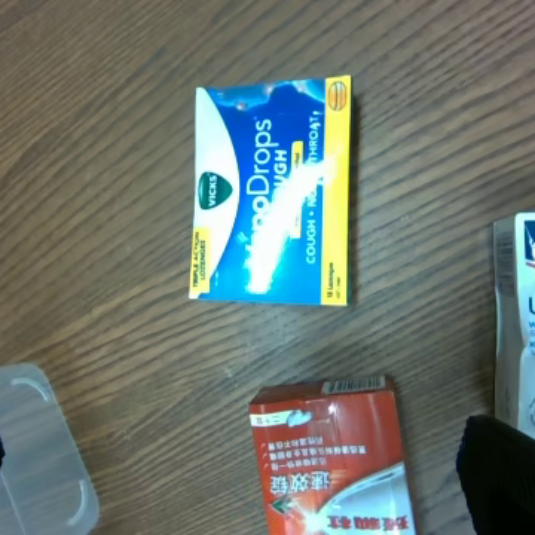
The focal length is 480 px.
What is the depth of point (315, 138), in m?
0.236
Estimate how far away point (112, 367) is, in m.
0.300
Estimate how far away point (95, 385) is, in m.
0.303
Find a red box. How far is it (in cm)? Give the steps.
Position in the image: (324, 424)
Edge pixels: (261, 471), (403, 450)
Size in the image = sqrt((403 - 261)**2 + (471 - 450)**2) = 144 px
True size ~ 6.8 cm
Depth = focal length * true size / size in the image = 480 * 6.8 / 144 = 22.7 cm
